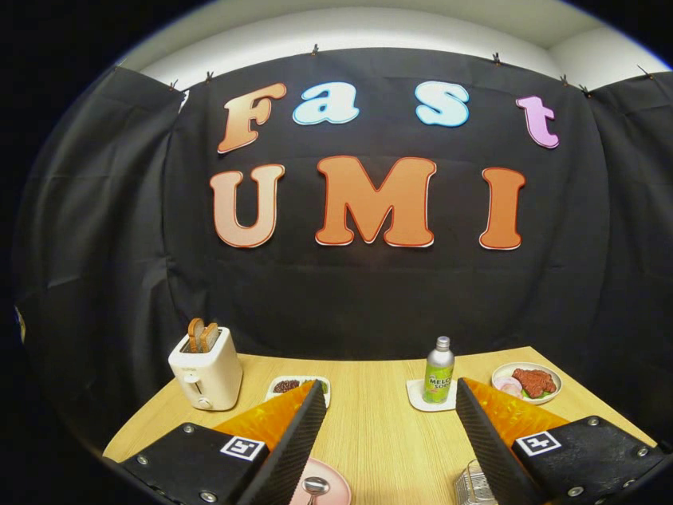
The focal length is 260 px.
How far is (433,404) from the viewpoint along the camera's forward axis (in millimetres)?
454

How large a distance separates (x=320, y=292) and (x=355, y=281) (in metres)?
0.119

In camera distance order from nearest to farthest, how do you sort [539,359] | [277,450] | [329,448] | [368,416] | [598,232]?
[277,450]
[329,448]
[368,416]
[539,359]
[598,232]

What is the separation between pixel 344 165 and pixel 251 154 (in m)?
0.356

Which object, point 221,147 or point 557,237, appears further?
point 221,147

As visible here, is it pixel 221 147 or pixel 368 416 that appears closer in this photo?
pixel 368 416

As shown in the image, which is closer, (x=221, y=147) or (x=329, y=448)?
(x=329, y=448)

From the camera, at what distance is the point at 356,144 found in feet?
2.543

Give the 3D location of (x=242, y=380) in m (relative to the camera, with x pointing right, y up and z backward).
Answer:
(-0.285, -0.393, -0.616)

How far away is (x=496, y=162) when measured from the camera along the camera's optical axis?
2.267ft

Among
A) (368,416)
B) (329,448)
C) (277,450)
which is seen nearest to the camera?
(277,450)

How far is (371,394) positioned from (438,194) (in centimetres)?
67.1

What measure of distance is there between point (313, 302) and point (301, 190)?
1.362 ft

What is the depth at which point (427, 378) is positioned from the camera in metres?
0.463

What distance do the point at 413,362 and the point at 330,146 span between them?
2.677 feet

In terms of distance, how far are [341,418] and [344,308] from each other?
0.413 m

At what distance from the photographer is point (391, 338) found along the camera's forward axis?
78.5 centimetres

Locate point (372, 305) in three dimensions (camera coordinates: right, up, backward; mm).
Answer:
(110, -190, -792)

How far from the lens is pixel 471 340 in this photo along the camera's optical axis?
73.1 centimetres

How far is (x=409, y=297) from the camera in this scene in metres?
0.767

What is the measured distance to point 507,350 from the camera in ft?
2.122

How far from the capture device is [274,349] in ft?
2.889

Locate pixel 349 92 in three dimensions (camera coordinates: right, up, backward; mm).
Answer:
(8, 662, -772)
